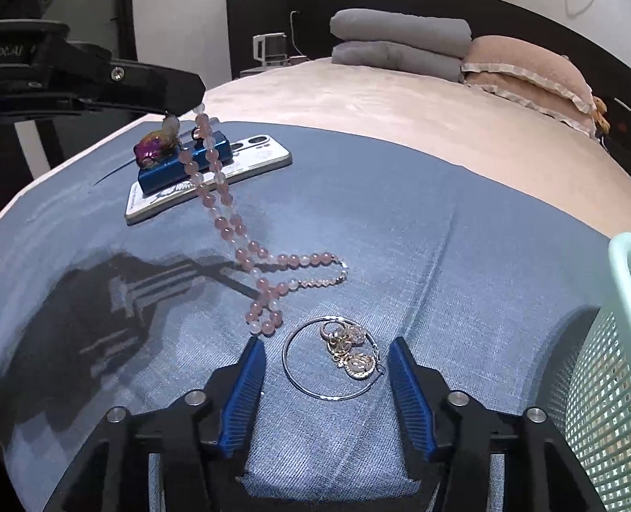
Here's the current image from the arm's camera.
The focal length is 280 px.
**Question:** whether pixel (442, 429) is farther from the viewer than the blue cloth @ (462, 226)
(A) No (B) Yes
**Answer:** A

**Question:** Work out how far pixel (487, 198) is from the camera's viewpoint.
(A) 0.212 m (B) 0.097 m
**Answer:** A

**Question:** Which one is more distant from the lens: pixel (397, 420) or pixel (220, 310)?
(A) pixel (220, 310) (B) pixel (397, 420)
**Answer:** A

